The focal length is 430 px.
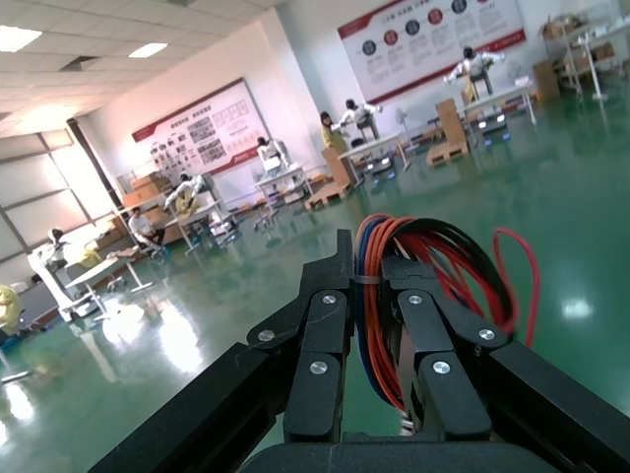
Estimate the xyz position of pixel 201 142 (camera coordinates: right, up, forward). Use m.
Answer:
(-2.093, 1.740, 8.059)

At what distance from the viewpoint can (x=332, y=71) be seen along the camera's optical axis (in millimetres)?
7341

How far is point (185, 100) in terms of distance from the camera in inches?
309.85

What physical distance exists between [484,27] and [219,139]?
16.063 feet

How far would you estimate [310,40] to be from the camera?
23.797ft

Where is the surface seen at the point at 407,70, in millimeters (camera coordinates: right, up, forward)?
(1548, 2779, 7132)

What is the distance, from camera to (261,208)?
8314 millimetres

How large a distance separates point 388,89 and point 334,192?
2052mm

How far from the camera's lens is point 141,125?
813.0 centimetres

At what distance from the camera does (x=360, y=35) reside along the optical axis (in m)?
7.098

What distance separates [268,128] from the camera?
25.577ft

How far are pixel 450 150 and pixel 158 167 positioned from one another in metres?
5.381

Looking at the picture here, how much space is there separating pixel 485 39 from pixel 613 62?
188.4 cm

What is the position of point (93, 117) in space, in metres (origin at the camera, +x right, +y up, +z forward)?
(-4.150, 2.224, 8.221)

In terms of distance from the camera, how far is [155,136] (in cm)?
816.0

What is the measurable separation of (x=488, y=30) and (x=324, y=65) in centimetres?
270.6

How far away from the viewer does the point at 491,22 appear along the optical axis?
6.664 meters
